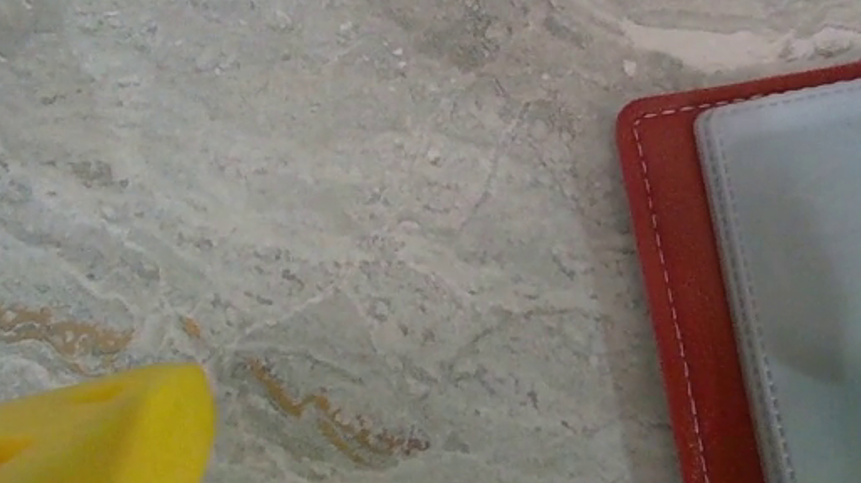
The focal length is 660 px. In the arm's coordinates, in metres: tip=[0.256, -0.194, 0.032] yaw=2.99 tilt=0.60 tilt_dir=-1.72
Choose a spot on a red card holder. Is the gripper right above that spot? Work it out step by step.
Red card holder: pixel (658, 150)
Spot straight below the gripper: (540, 379)
Gap right in the image ≈ 0.020 m
Gap up in the image ≈ 0.039 m
Image right, in the arm's axes = (cos(yaw), sin(yaw)) = (cos(2.99), sin(2.99)) = (-0.989, 0.151)
Image up, in the arm's axes = (-sin(yaw), cos(yaw)) = (-0.151, -0.989)
Move = gap right * image right + gap up * image up = 0.020 * (-0.989, 0.151) + 0.039 * (-0.151, -0.989) = (-0.026, -0.036) m
Goal = tip + move = (0.256, -0.194) + (-0.026, -0.036) = (0.230, -0.230) m
Length of the move = sqrt((-0.026)^2 + (-0.036)^2) = 0.044 m
Lined up (within 0.02 m)? 0.044 >= 0.02, so no
